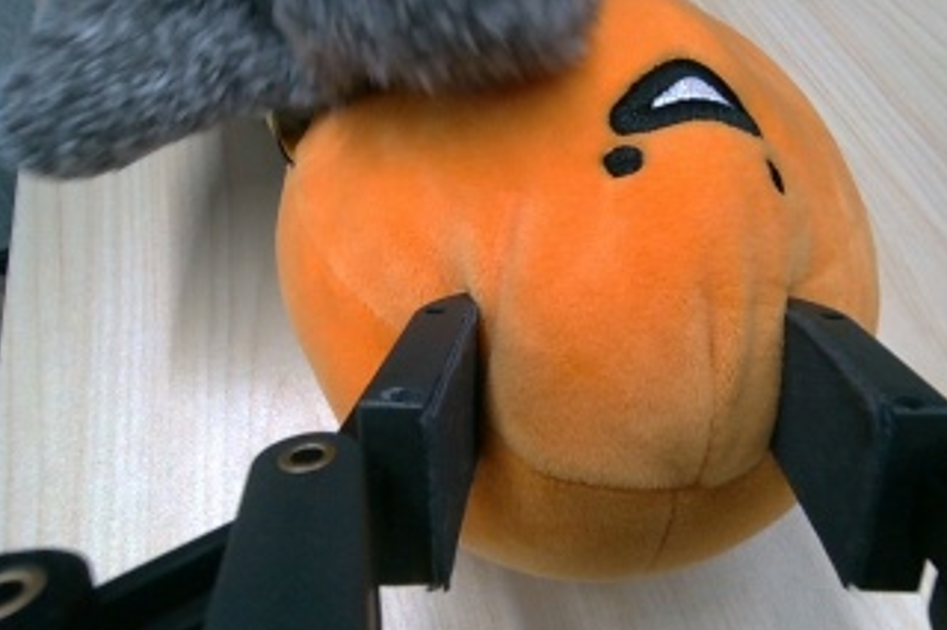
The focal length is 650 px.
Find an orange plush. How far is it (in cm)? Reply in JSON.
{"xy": [619, 196], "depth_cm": 8.5}
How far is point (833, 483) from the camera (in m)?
0.077
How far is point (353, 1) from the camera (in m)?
0.101
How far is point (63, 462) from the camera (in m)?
0.155
